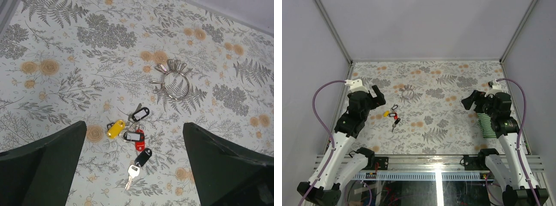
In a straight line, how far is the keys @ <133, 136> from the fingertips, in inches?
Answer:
9.2
